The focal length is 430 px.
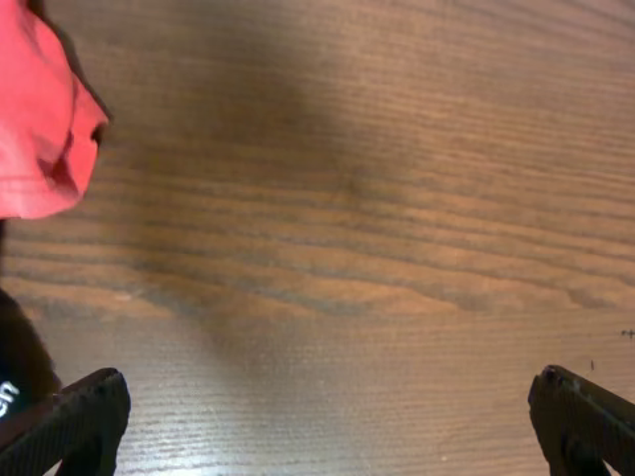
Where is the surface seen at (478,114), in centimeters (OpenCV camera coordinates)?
(10.4, -8.0, 27.4)

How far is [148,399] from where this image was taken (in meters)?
0.211

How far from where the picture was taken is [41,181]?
193 millimetres

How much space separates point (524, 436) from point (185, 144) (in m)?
0.258

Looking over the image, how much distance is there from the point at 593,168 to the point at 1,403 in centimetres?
35.5

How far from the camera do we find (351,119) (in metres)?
0.254

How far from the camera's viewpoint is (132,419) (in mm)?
208

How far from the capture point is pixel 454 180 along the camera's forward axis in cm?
26.4

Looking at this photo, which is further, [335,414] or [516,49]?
[516,49]

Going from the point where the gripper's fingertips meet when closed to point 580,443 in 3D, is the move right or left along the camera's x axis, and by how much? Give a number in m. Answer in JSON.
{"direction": "right", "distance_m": 0.046}

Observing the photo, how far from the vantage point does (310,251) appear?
238 mm

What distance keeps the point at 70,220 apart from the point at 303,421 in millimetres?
155

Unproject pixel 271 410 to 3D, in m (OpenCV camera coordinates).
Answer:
(-0.023, 0.089, 0.222)

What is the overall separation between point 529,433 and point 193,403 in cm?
19.6

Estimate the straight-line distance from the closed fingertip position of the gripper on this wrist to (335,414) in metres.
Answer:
0.147

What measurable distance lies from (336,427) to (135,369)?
0.107m

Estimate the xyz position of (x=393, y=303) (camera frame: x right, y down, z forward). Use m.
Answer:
(0.044, 0.037, 0.244)

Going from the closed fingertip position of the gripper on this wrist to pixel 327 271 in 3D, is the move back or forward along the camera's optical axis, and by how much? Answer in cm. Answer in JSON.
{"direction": "forward", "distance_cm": 14.4}

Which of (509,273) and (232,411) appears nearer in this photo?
(232,411)

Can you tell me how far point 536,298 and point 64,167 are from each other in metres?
0.273

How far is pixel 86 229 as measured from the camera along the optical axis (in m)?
0.215

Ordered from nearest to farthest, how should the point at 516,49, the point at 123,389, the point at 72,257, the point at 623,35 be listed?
1. the point at 123,389
2. the point at 72,257
3. the point at 516,49
4. the point at 623,35

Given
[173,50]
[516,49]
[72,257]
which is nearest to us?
[72,257]

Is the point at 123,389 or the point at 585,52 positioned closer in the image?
the point at 123,389

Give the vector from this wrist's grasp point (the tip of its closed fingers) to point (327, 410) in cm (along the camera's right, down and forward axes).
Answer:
(0.3, 5.8, 13.3)

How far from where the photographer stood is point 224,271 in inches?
8.92

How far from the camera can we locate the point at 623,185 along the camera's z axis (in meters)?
0.292
